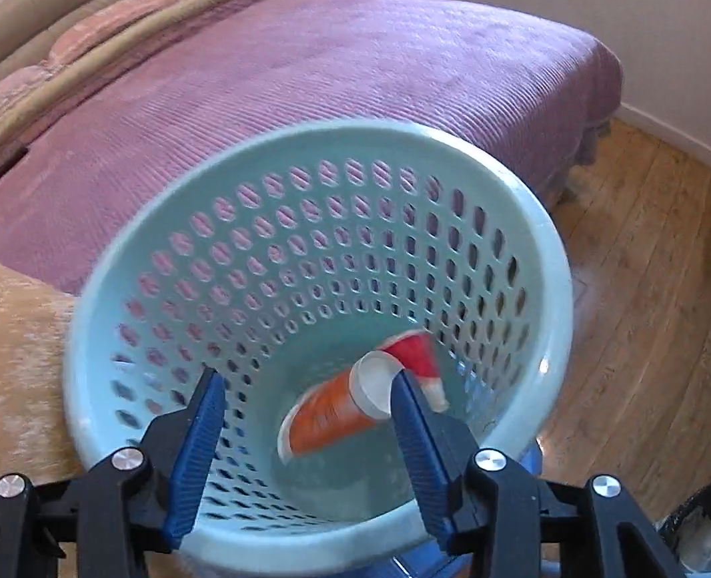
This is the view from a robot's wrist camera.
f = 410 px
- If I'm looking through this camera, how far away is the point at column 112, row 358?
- 8.2 inches.
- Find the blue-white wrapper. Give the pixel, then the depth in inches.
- Not visible.
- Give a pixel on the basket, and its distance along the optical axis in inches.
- column 553, row 277, 6.5 inches
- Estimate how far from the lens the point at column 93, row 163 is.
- 29.2 inches.
